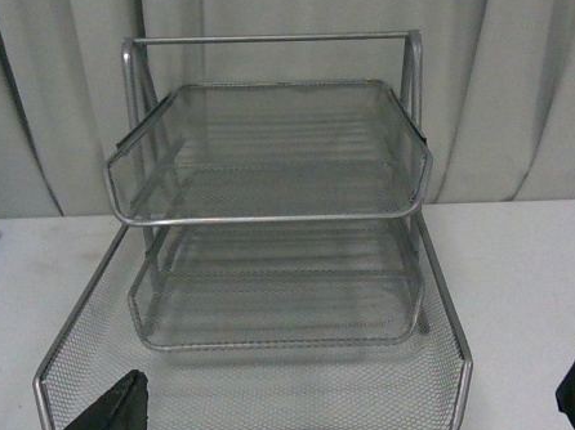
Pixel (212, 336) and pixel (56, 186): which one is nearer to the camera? pixel (212, 336)
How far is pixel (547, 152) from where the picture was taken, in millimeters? 698
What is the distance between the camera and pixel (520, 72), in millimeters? 661
